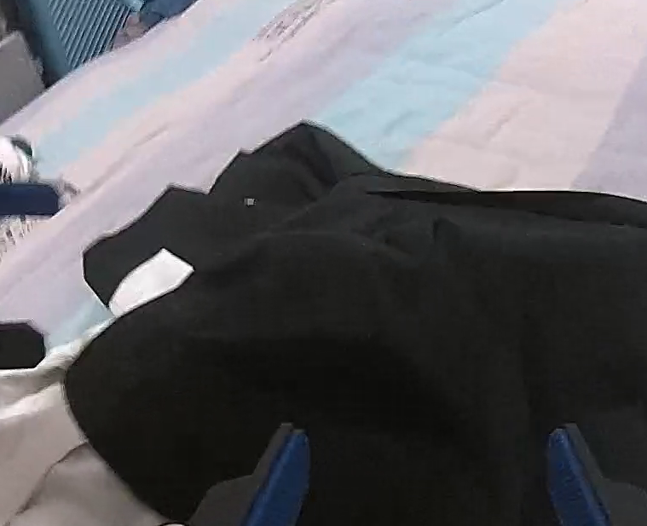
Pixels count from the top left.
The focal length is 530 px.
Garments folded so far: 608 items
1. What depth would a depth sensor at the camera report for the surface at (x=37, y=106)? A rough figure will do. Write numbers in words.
eight hundred eighty-six millimetres
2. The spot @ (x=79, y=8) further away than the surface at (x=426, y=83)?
yep
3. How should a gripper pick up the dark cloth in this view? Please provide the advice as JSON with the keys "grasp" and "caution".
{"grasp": "Pinch a raised fold of the fabric between the fingers and lift slowly.", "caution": "Avoid catching the striped bedding underneath."}
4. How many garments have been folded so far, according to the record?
608 items
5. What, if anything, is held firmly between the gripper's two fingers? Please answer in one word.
Nothing
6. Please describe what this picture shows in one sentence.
A rumpled black cloth item lies on bedding with pastel stripes of pink, blue and lilac, with two blue-padded gripper fingers visible at the bottom edge.
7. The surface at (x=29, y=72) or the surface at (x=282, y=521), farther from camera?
the surface at (x=29, y=72)
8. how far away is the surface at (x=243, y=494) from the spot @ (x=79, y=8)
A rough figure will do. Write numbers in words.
one thousand one hundred ninety-four millimetres
